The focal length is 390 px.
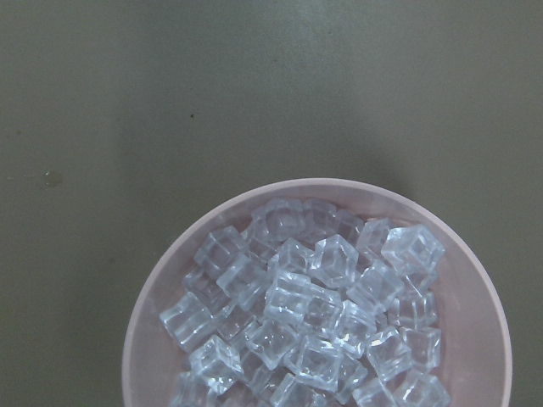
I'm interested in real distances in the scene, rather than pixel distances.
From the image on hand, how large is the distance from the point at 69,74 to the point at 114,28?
4.8 centimetres

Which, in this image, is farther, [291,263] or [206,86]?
[206,86]

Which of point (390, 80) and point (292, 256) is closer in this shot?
point (292, 256)

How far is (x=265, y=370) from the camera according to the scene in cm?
24.5

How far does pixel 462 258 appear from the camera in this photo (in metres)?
0.207

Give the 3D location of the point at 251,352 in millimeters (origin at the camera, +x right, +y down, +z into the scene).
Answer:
(-13, 92, 242)

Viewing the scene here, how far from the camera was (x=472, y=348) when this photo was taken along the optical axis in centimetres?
22.7

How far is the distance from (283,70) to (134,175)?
0.446ft

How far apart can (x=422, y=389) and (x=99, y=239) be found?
24.3 centimetres

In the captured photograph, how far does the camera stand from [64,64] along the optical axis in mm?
288

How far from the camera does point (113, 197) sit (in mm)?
293

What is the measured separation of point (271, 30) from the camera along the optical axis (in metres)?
0.292

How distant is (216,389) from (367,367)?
0.092m

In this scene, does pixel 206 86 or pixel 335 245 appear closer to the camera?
pixel 335 245

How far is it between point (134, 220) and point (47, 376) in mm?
135

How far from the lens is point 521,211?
0.300 metres

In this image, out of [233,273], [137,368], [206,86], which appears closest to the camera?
[137,368]

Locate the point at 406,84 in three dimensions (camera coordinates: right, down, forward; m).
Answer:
(0.101, -0.089, 0.295)

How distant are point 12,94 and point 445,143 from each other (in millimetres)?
324

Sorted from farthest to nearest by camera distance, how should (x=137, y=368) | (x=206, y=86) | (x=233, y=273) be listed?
(x=206, y=86)
(x=233, y=273)
(x=137, y=368)

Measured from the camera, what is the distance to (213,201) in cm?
29.5

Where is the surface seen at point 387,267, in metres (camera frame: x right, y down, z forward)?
(0.068, 0.039, 0.232)

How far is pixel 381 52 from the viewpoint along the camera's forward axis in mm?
294
